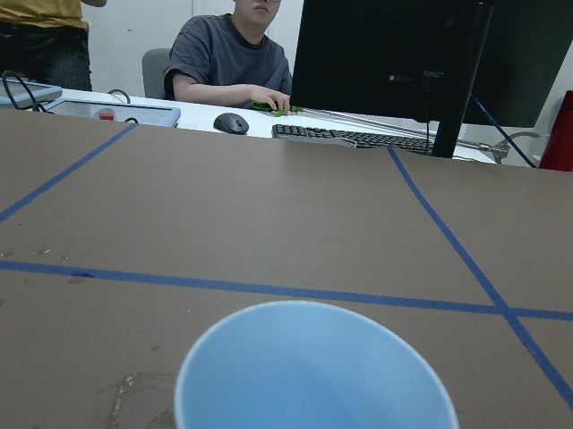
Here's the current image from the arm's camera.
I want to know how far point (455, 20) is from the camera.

Approximately 0.708 meters.

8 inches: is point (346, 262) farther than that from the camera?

Yes.

